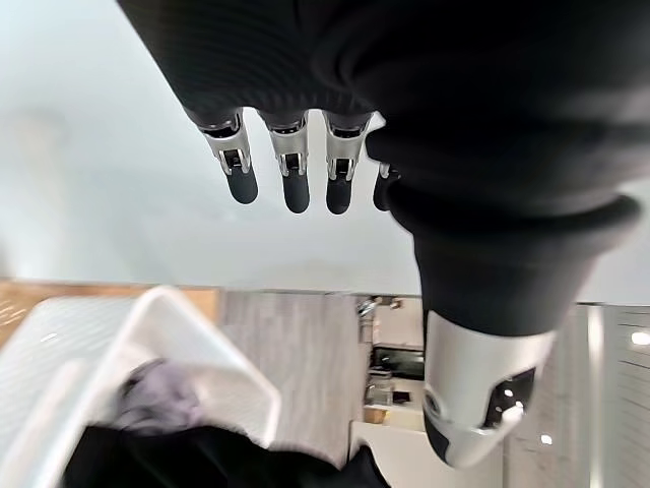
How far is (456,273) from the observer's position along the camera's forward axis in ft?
0.208

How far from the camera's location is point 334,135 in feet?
0.432

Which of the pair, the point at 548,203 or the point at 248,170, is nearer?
the point at 548,203

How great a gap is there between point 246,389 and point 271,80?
42.5 cm

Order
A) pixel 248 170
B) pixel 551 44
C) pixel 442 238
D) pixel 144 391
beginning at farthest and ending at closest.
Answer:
pixel 144 391 > pixel 248 170 > pixel 442 238 > pixel 551 44

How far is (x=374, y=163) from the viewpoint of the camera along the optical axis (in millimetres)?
192

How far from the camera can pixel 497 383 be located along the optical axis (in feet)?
0.253

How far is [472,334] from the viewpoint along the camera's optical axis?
0.070m

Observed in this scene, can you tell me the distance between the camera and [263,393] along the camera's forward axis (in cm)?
44.5

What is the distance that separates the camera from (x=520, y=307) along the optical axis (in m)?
0.063

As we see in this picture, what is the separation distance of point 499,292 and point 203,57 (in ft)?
0.253

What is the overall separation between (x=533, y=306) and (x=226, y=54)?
0.264 feet

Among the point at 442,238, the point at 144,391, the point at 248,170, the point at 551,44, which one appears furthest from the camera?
the point at 144,391

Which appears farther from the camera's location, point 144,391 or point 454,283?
point 144,391

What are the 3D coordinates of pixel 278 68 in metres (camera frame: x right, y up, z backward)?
(-0.011, 0.041, -0.068)

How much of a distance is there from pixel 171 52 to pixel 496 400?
0.368 feet

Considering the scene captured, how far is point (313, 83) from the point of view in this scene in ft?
0.232

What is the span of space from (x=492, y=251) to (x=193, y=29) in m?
0.071

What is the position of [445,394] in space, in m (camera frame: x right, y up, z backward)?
(0.031, -0.037, -0.088)

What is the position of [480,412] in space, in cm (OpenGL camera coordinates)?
(4.0, -4.0, -8.6)

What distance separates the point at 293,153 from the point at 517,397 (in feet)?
0.405

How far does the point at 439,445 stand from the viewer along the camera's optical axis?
108 mm
